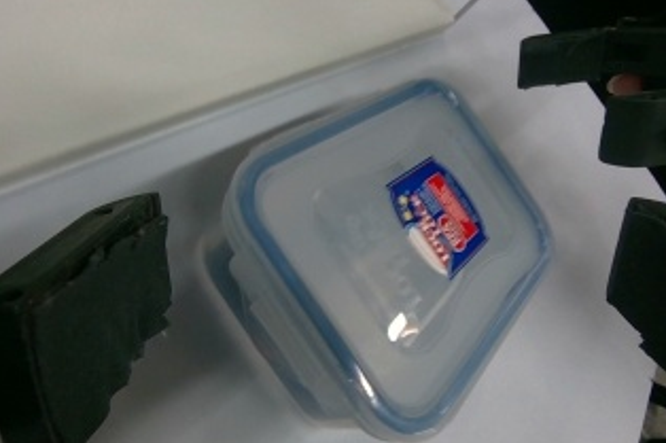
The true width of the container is 12 centimeters.
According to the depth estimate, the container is 14 centimeters from the camera.
